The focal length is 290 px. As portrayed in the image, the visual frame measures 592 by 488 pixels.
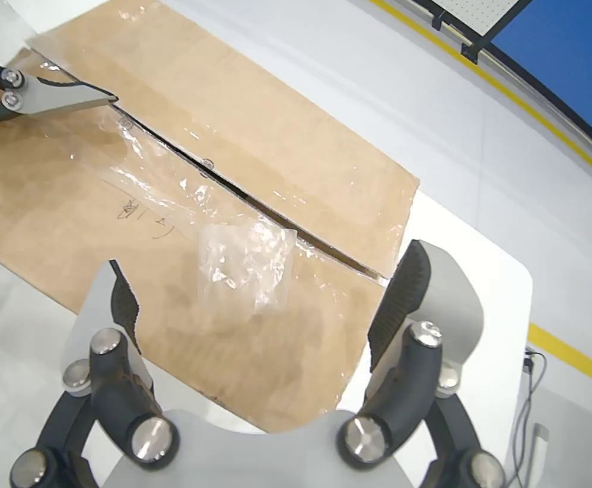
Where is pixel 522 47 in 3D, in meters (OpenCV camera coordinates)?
(1.399, -1.196, 1.720)

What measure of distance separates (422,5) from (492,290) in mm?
2031

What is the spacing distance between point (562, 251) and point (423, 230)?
67.04 inches

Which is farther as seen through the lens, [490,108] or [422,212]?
[490,108]

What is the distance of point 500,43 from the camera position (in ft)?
5.727

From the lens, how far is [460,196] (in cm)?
144.4

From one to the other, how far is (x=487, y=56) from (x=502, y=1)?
343mm

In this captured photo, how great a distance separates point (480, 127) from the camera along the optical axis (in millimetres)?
1683

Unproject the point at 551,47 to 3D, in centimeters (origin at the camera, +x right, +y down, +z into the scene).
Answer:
(153.5, -116.5, 165.5)

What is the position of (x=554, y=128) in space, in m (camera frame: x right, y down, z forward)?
(1.817, -0.800, 2.021)

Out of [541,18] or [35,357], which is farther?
[541,18]

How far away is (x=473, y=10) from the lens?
1.645 meters

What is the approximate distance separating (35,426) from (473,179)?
5.870ft

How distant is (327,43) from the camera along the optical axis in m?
1.452

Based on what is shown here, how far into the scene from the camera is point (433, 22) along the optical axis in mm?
1800

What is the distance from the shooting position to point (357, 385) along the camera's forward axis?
0.366 meters

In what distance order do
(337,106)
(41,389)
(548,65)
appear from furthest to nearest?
(548,65)
(337,106)
(41,389)

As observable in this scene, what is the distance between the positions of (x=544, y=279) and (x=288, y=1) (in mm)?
1963

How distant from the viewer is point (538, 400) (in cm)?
126.4

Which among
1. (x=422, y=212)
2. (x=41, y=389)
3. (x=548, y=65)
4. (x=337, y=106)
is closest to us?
(x=41, y=389)

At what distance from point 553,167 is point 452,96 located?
833 mm

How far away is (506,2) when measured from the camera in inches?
60.89
